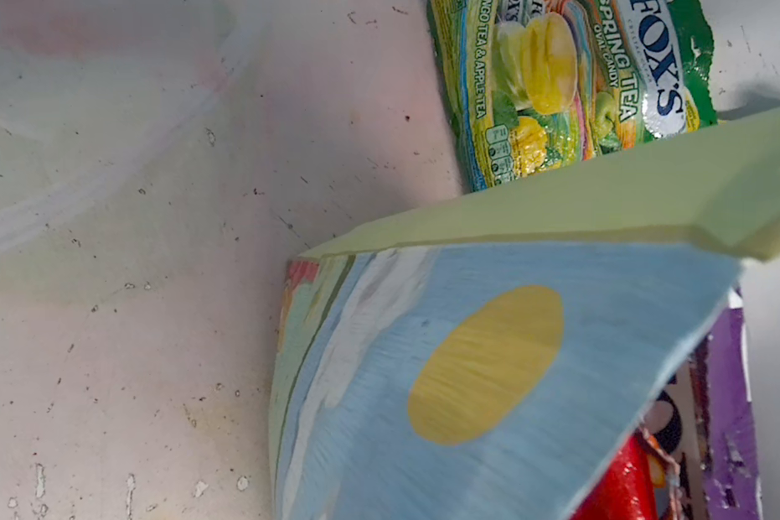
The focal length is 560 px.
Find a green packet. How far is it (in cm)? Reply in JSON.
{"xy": [569, 46], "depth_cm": 31.5}
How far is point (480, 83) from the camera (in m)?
0.317
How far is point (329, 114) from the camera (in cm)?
32.8
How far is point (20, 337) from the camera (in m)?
0.292
